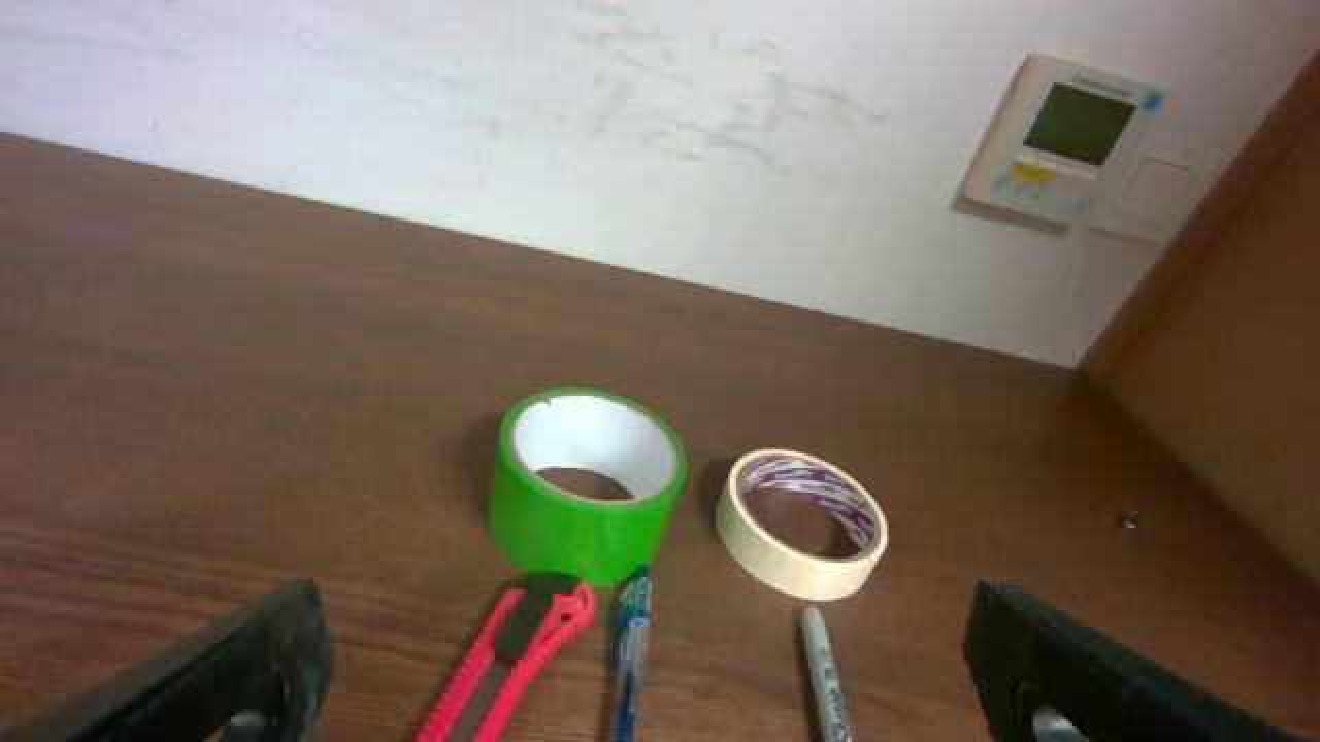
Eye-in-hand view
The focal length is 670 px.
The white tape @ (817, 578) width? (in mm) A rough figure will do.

83 millimetres.

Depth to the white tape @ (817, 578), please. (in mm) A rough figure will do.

331 millimetres.

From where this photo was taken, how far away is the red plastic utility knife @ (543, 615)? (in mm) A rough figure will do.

278 millimetres.

